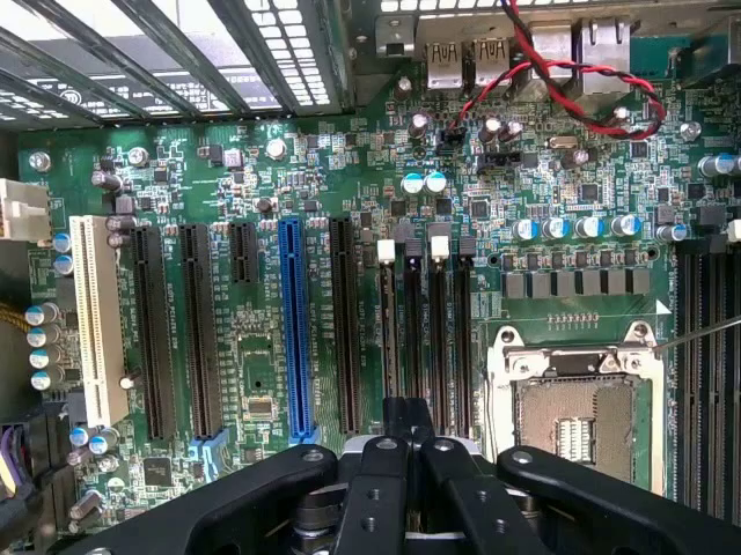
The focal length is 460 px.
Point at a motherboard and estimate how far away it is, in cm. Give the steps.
Location: (250, 280)
Edges: (32, 299), (708, 267)
Size in the image = sqrt((708 - 32)^2 + (299 - 267)^2) = 677 px
Physical size: about 28.8 cm
Distance from the camera = focal length * physical size / size in the image = 460 * 28.8 / 677 = 19.6 cm
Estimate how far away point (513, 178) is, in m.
0.19
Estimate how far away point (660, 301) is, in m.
0.19
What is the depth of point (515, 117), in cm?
18.7
